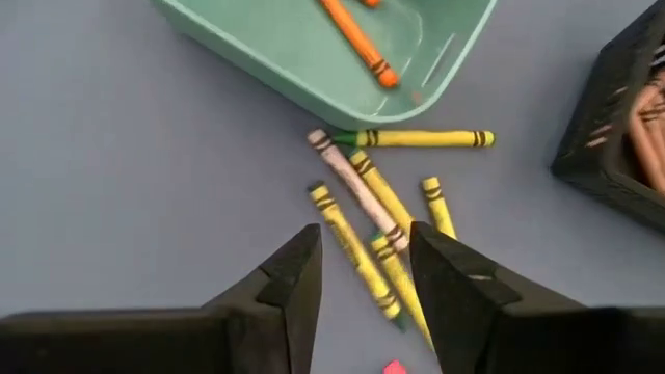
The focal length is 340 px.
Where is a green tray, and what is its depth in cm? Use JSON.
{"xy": [275, 36], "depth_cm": 18.0}
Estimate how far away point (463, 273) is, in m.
0.070
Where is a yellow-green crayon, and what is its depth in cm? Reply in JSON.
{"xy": [387, 300], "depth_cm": 17.4}
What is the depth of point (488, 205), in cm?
19.0
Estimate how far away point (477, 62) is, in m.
0.196
